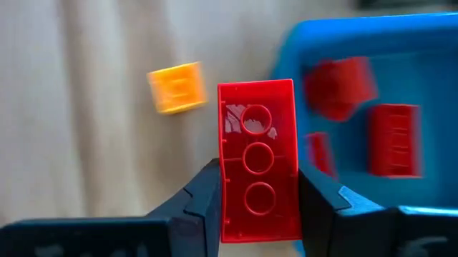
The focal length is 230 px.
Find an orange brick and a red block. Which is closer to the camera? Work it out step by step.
Orange brick: at (175, 81), depth ≈ 18.1 cm
Red block: at (256, 118), depth ≈ 9.8 cm
Compare the depths: 9.8 < 18.1
Closer to the camera: red block
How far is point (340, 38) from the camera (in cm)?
17.7
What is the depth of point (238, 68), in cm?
20.7
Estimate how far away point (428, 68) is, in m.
0.242
